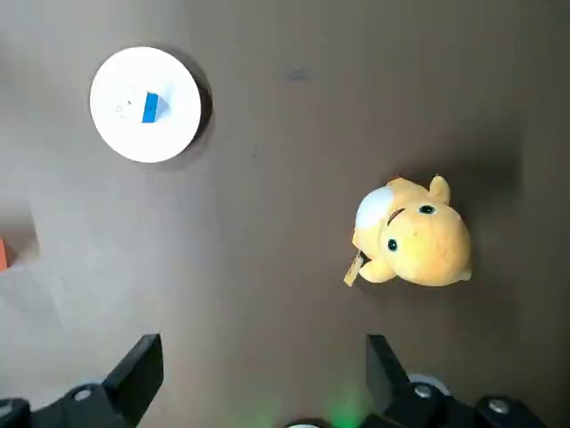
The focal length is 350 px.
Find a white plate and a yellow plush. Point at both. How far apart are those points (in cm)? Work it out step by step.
White plate: at (125, 134), depth ≈ 58.6 cm
Yellow plush: at (414, 235), depth ≈ 40.8 cm
Difference in the image plane ≈ 45.7 cm
Depth difference = 58.6 - 40.8 = 17.8 cm
Distance = sqrt(difference in the image plane^2 + depth difference^2) = sqrt(45.7^2 + 17.8^2) = 49.0 cm
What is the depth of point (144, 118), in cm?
54.8
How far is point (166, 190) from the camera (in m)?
0.61
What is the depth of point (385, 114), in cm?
58.9
